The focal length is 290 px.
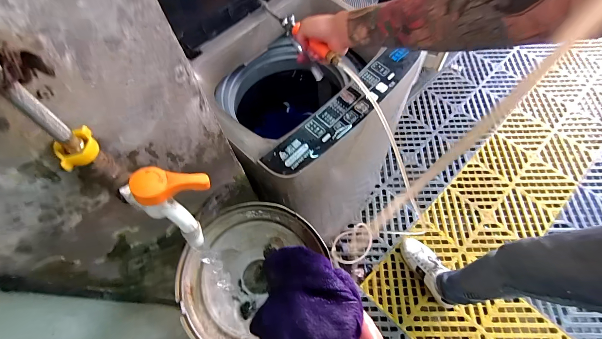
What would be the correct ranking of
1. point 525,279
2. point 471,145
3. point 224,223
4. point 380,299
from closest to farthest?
1. point 224,223
2. point 525,279
3. point 380,299
4. point 471,145

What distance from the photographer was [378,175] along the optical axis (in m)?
1.319

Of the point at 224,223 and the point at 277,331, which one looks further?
the point at 224,223

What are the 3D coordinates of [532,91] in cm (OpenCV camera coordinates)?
(124.8, -42.2, 154.8)

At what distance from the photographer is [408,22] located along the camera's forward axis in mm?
409

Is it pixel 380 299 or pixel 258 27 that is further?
pixel 380 299

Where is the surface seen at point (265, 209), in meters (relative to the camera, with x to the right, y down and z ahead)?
(-0.059, 0.065, 0.467)

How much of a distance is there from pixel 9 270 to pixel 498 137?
1.728 metres

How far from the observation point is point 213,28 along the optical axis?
65.6 cm

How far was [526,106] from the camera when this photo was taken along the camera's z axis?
150.9 cm

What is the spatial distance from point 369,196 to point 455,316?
21.80 inches

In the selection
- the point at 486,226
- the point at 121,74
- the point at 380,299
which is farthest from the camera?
the point at 486,226

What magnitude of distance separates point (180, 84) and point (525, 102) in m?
1.812

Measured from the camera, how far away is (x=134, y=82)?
0.827 ft

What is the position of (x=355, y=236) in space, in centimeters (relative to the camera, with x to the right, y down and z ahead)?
(22.8, 28.0, 119.8)

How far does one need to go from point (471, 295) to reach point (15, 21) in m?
1.091

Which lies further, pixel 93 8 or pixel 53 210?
pixel 53 210

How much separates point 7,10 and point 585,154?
1949mm

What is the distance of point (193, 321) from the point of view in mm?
448

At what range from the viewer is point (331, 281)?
309 mm

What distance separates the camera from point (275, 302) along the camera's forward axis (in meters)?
0.316

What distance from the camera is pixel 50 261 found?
12.41 inches

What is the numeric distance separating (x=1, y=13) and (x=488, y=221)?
1.487m
